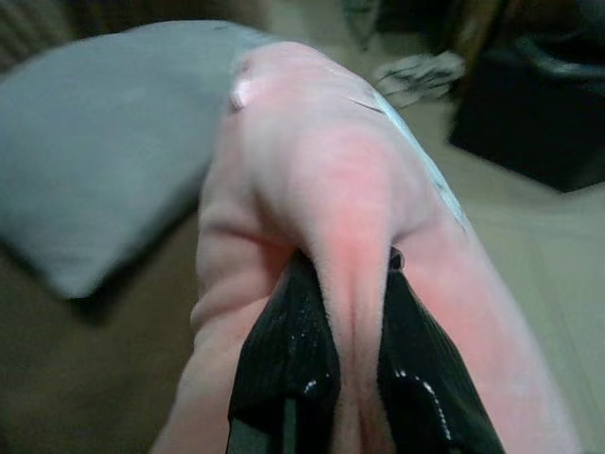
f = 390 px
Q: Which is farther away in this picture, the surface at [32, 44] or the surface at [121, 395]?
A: The surface at [32, 44].
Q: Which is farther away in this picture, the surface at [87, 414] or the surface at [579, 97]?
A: The surface at [579, 97].
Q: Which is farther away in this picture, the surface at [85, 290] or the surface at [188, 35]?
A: The surface at [188, 35].
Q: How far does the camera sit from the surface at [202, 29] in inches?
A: Approx. 17.8 inches.
